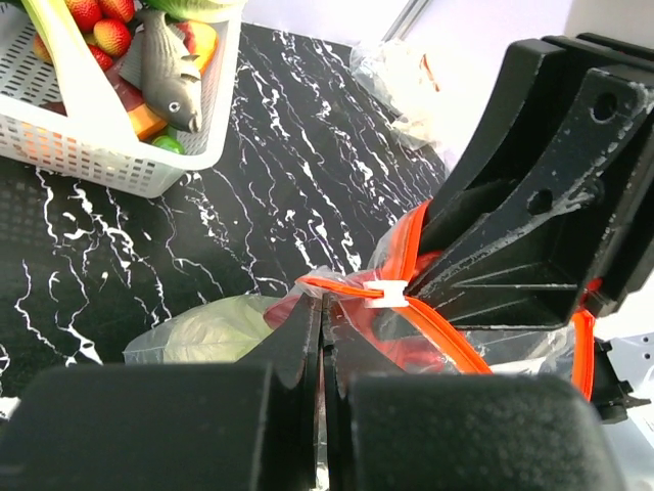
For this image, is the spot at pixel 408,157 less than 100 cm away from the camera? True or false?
true

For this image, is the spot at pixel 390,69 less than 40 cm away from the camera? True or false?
false

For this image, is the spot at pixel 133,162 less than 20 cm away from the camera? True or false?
false

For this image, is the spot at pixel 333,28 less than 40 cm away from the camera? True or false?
false

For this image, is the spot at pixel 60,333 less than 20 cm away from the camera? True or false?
false

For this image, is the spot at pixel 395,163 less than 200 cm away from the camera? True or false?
true

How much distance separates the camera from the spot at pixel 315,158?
61.8 cm

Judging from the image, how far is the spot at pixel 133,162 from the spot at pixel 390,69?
66.2 cm

